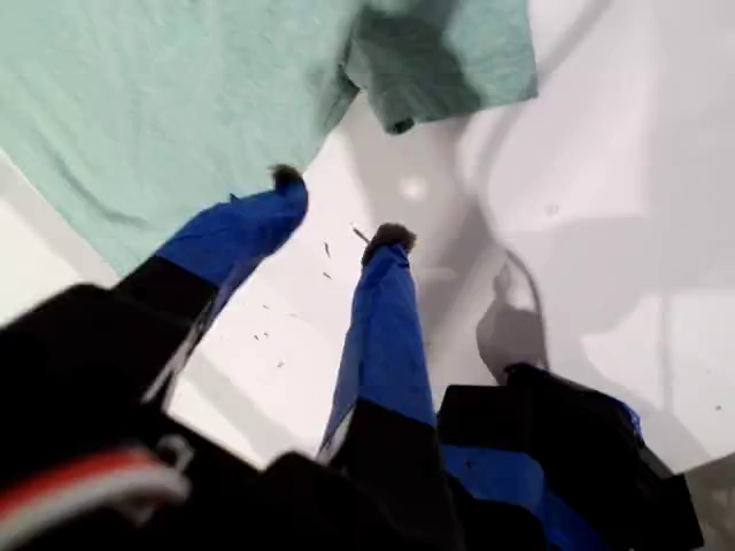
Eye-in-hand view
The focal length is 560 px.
(1) Say the depth of pixel (310, 386). Answer in cm. No need to be exact. Spell it out.
Solution: Thirty-six centimetres.
(2) Say the depth of pixel (495, 125). Answer in cm. No need to be exact. Spell it out.
Solution: Twenty-six centimetres.
(3) Say the depth of pixel (365, 160). Answer in cm. No need to be exact. Spell it out.
Solution: Twenty-eight centimetres.
(4) Say the depth of pixel (35, 134). Answer in cm. No need to be exact. Spell it out.
Solution: Thirty-four centimetres.
